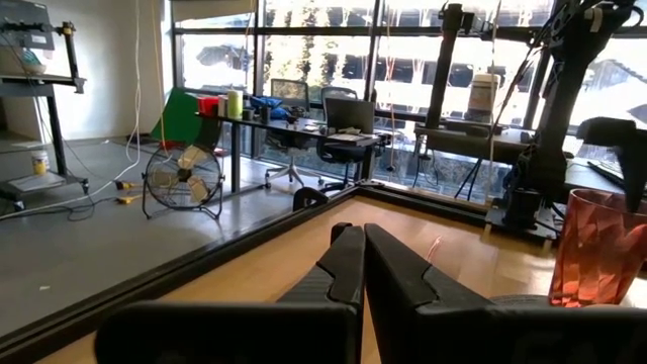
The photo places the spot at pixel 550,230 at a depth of 2 feet.
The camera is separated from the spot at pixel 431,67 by 10 feet.
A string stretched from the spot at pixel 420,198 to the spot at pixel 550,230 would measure 1 foot.
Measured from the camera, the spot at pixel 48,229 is 7 feet away.
